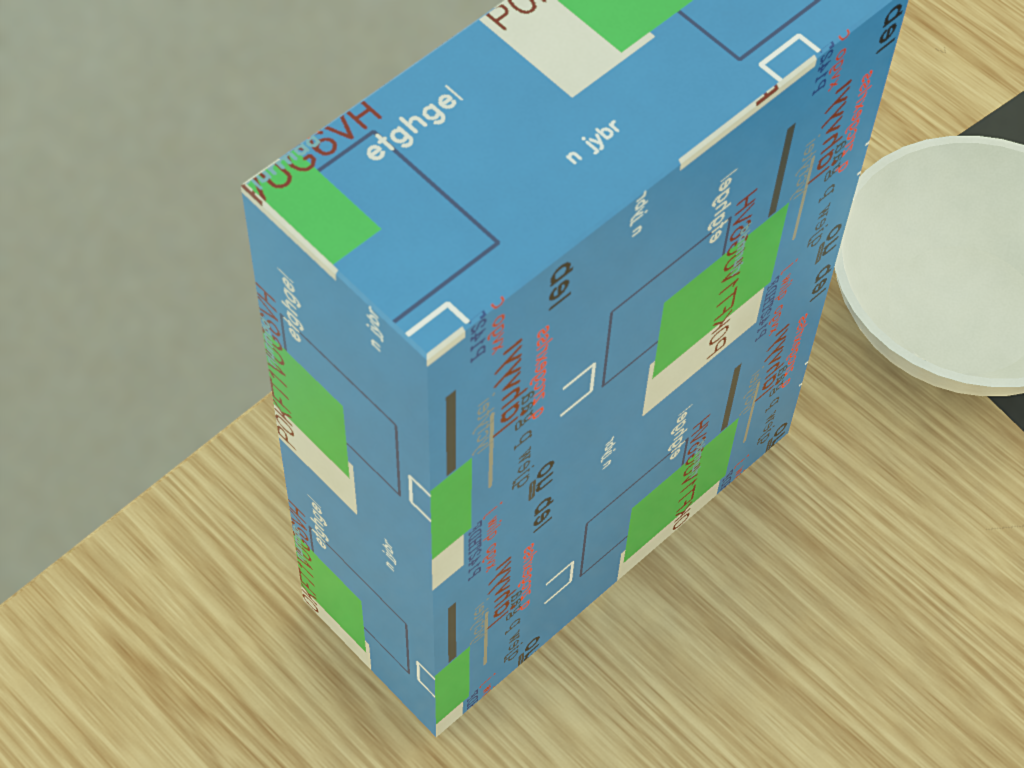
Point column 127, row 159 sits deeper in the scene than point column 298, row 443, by 21.8 inches.
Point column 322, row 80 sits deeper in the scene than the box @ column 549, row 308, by 28.5 inches.
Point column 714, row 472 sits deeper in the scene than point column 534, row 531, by 3.4 inches.
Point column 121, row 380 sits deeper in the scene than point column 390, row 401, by 30.4 inches.
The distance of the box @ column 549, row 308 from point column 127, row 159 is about 26.5 inches.
